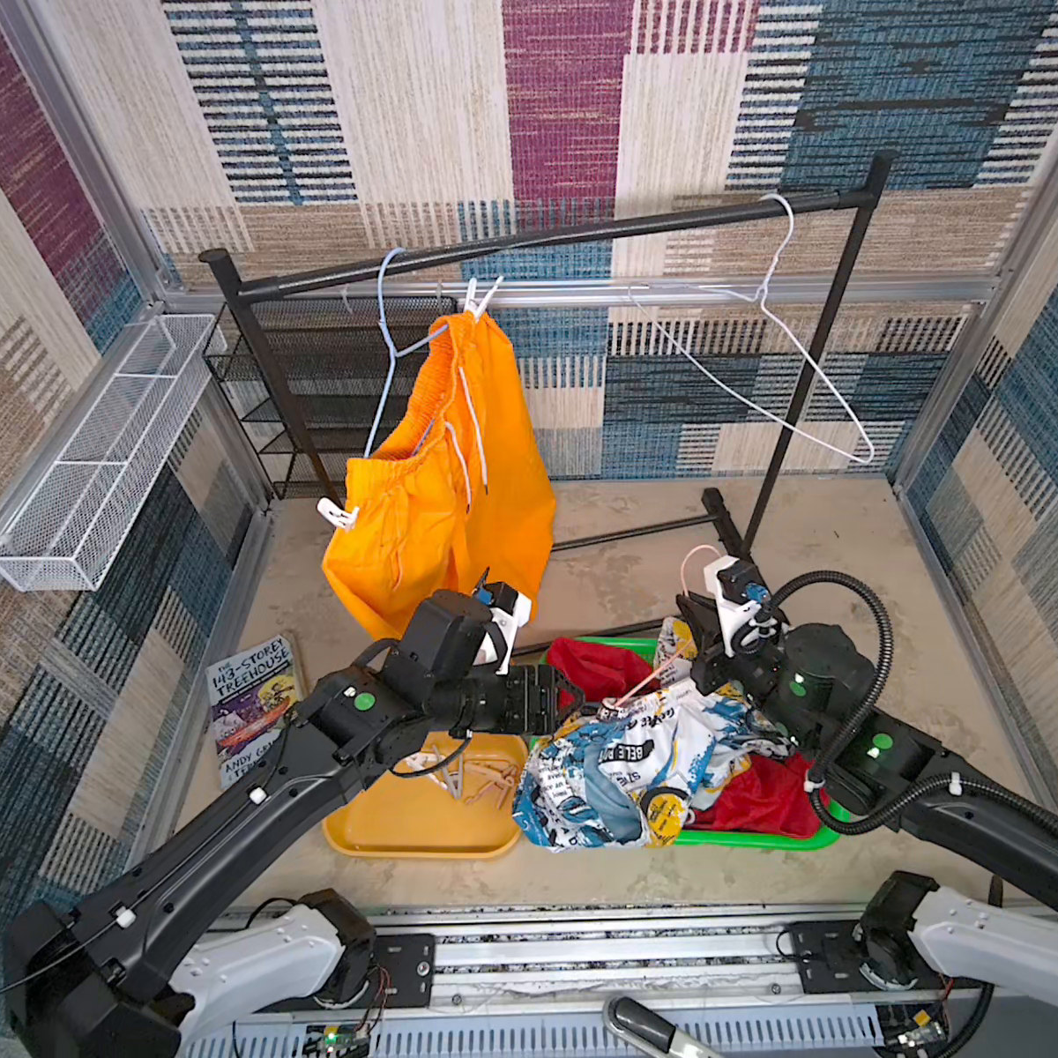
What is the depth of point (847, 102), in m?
0.788
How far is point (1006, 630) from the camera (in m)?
1.000
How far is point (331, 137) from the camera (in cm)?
80.6
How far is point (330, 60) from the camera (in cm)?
74.2
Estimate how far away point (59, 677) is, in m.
0.764
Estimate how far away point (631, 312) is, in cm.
101.4
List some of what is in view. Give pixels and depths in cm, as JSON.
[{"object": "aluminium base rail", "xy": [741, 985], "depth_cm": 74.2}, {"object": "white wire mesh basket", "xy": [71, 527], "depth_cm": 72.1}]
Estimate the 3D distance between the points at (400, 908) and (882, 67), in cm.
113.6
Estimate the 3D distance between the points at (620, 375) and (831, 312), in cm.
39.7
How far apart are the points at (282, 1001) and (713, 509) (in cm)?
90.5
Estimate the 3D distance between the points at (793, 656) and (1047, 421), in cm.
63.2
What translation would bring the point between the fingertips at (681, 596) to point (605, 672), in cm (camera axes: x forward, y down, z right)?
13.9, 11.0, -7.4
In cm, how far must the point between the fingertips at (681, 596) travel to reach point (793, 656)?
20.1
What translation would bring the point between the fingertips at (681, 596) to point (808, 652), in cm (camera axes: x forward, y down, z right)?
-18.8, 3.3, 7.1
